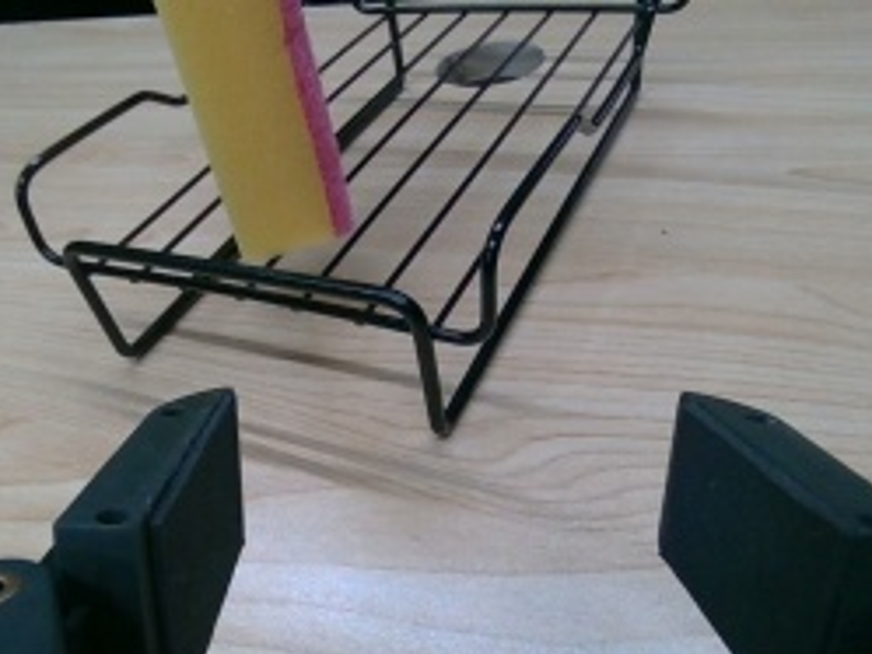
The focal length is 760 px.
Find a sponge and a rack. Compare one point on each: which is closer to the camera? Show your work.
Sponge: at (239, 40), depth ≈ 16.1 cm
Rack: at (481, 96), depth ≈ 32.4 cm
Depths: 16.1 < 32.4
Answer: sponge
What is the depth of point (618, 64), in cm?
32.2
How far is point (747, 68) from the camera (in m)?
0.301
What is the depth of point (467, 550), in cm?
16.9
